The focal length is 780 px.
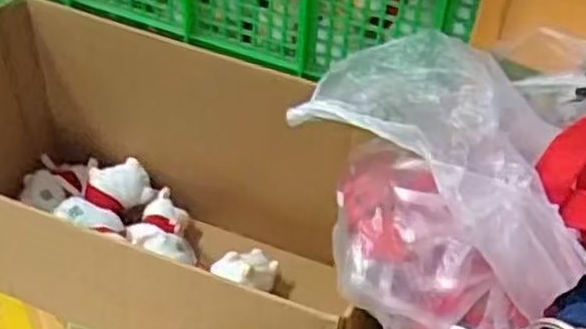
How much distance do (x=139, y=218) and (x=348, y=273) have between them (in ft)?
1.469

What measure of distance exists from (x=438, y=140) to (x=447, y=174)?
0.031 meters

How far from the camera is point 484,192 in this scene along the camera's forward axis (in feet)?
1.781

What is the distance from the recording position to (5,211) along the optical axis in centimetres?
71.5

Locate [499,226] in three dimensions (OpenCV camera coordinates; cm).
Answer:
(14.4, 4.3, 53.5)

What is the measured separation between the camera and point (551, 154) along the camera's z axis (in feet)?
2.018

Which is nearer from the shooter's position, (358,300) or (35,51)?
(358,300)

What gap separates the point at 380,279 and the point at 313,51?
12.35 inches

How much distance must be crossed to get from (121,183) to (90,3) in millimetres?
224

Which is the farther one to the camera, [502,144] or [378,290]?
[378,290]

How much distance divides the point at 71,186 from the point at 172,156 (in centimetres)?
13.3

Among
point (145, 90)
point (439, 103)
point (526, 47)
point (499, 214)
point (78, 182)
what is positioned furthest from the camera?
point (78, 182)

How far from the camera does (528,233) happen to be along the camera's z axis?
533 millimetres

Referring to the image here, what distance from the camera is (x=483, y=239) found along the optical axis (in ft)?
1.769

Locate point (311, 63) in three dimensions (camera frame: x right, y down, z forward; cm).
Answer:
(2.1, -10.9, 85.6)

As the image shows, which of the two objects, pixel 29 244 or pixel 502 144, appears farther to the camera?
pixel 29 244

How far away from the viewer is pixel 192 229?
103.8 centimetres

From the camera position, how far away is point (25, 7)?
3.027 feet

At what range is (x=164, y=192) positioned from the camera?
3.324ft

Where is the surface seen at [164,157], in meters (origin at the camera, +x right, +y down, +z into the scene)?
(-0.165, -0.008, 1.007)

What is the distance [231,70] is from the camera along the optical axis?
874mm

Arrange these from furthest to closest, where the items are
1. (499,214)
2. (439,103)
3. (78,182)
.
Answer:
(78,182)
(439,103)
(499,214)

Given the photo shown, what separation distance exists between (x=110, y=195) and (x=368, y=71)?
48.8cm
